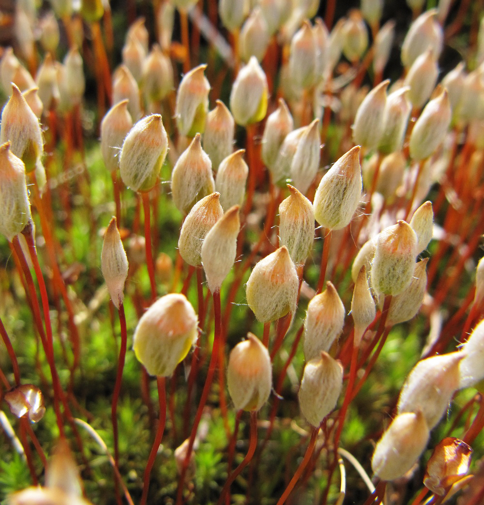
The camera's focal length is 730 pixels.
Prompt: Estimate how far the curled dry capsule near 114,263 lies from the reddish-brown stem near 47,322 in the physical scene. Use m.
Response: 0.010 metres

